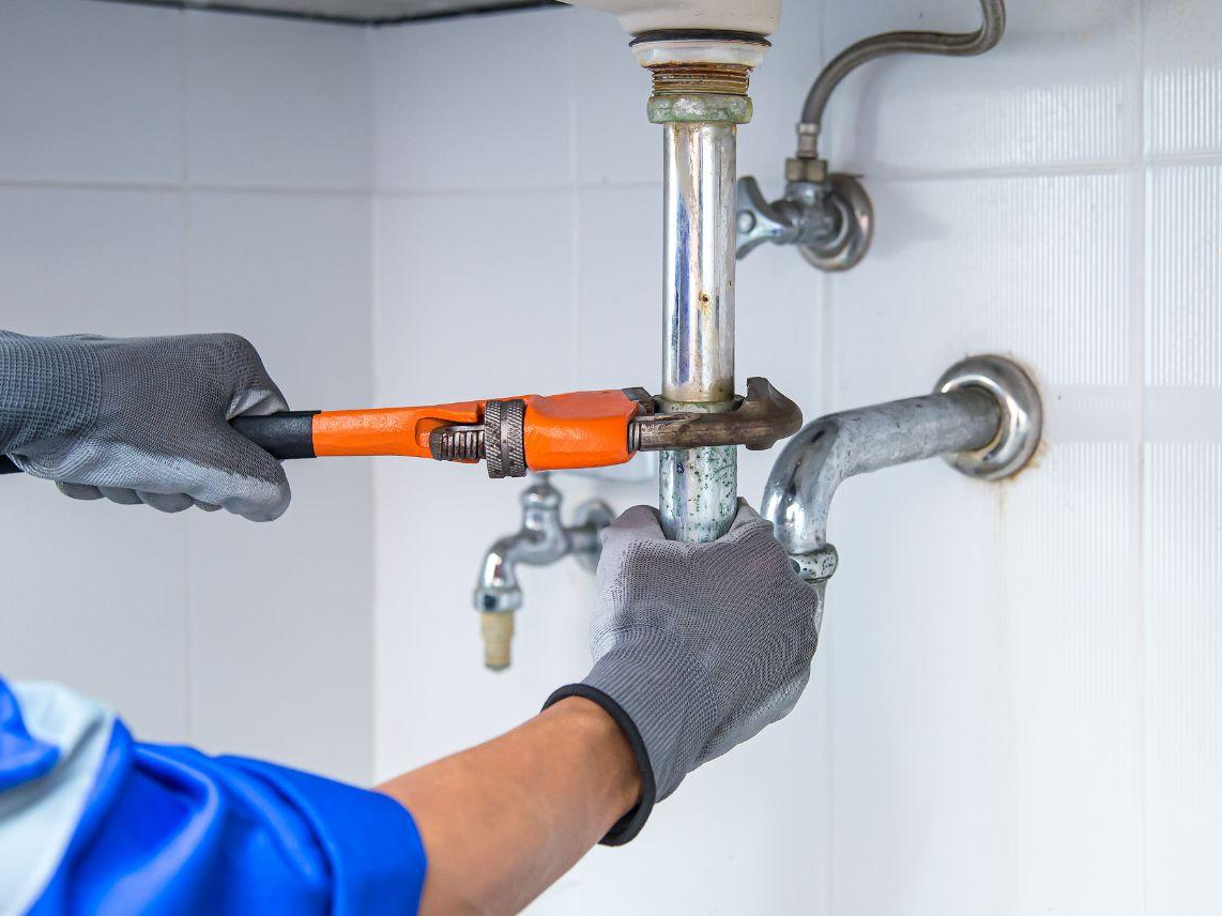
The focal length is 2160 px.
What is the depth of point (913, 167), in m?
1.118
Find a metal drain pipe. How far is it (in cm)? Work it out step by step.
Location: (698, 256)
Opposite edges: (698, 32), (698, 542)
Size in the image = 542 - 32 = 510 px
Actual size: about 22.2 cm
Distance from the camera = focal length * actual size / size in the image = 2160 * 22.2 / 510 = 94.0 cm
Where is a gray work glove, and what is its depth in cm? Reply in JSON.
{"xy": [100, 414], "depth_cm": 94.7}
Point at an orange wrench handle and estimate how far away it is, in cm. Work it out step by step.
Location: (545, 429)
Opposite edges: (317, 429), (628, 425)
Size in the image = sqrt((628 - 317)^2 + (429 - 425)^2) = 311 px
Actual size: about 12.9 cm
Distance from the camera = focal length * actual size / size in the image = 2160 * 12.9 / 311 = 89.6 cm
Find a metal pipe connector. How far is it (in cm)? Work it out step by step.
Location: (898, 437)
Opposite edges: (764, 515), (1036, 385)
Size in the image = sqrt((1036 - 764)^2 + (515 - 385)^2) = 301 px
Actual size: about 14.4 cm
Distance from the camera = focal length * actual size / size in the image = 2160 * 14.4 / 301 = 103.3 cm
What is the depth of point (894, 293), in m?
1.133
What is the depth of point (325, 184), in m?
1.371
